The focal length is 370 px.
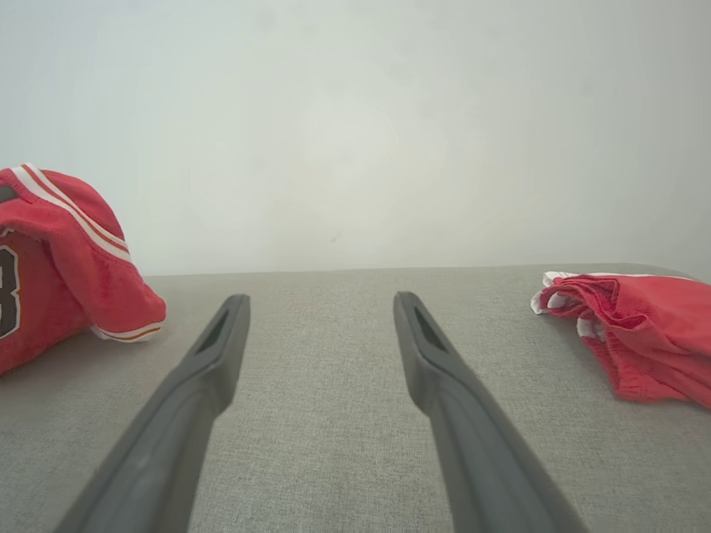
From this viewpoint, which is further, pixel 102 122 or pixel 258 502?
pixel 102 122

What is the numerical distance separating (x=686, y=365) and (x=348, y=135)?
49.8 cm

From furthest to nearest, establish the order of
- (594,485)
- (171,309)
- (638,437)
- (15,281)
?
1. (171,309)
2. (15,281)
3. (638,437)
4. (594,485)

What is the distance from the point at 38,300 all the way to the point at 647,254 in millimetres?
799

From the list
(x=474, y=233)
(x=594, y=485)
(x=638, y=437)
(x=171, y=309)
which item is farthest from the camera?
(x=474, y=233)

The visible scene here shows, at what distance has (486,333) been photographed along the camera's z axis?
0.33 meters

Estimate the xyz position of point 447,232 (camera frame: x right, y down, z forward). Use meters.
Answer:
(0.153, -0.056, 0.617)

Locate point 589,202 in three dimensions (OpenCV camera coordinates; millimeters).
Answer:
(353, -96, 567)

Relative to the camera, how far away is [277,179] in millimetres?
627

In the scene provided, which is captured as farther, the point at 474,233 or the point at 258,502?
the point at 474,233

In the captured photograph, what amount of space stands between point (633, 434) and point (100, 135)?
0.85m

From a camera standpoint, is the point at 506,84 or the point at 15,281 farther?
the point at 506,84

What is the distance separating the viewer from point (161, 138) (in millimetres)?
633

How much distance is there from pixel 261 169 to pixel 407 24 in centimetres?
30.5

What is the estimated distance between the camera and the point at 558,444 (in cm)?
22.2

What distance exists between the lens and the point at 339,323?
36.0 cm

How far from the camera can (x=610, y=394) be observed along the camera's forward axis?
0.26 meters

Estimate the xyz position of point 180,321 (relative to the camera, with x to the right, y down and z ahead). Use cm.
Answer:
(-19.6, 6.1, 38.9)

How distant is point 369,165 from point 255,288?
278mm

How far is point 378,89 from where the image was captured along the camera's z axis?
1.822 ft

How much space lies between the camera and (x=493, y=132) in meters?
0.55

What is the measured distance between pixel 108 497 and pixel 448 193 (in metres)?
0.59

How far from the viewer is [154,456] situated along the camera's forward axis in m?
0.06
